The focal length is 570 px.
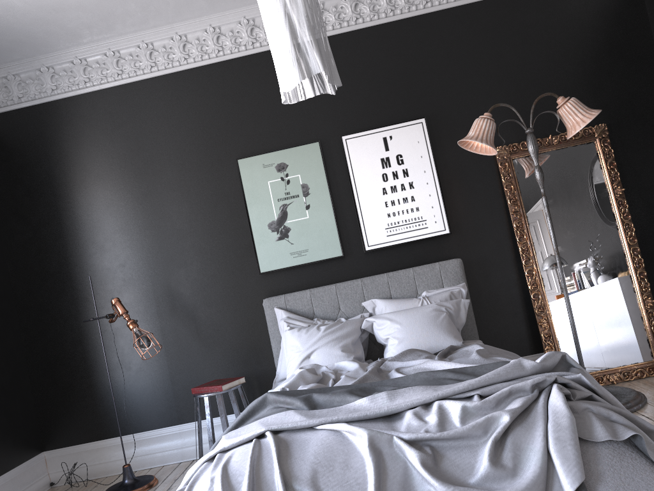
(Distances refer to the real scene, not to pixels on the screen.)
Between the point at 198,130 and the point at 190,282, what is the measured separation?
1.40 metres

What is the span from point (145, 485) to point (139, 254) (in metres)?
2.01

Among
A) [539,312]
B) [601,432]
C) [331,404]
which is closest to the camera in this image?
[601,432]

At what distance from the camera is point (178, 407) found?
5189 millimetres

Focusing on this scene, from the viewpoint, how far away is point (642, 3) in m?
5.02

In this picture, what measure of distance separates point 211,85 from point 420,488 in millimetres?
4126

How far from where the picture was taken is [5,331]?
16.7 ft

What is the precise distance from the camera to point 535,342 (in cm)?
501

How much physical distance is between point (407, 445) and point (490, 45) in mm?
3992

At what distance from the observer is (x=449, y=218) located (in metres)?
5.08

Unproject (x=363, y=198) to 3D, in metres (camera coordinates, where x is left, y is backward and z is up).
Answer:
(-0.33, -5.08, 0.52)

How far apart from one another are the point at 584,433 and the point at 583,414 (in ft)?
0.31

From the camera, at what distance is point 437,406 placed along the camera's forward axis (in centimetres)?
260

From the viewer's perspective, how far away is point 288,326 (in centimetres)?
472

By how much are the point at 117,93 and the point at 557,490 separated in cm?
486

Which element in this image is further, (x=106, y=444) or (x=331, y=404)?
(x=106, y=444)

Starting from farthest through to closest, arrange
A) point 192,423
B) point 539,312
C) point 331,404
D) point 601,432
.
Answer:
point 192,423 > point 539,312 > point 331,404 > point 601,432

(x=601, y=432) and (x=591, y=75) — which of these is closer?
(x=601, y=432)

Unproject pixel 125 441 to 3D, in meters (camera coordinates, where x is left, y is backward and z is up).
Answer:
(1.85, -5.19, -1.69)

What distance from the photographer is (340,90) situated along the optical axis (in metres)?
5.16

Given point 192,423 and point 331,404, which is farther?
point 192,423

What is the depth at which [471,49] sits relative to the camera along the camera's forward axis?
5.10m

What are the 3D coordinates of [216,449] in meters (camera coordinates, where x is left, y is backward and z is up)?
(0.54, -2.78, -0.94)
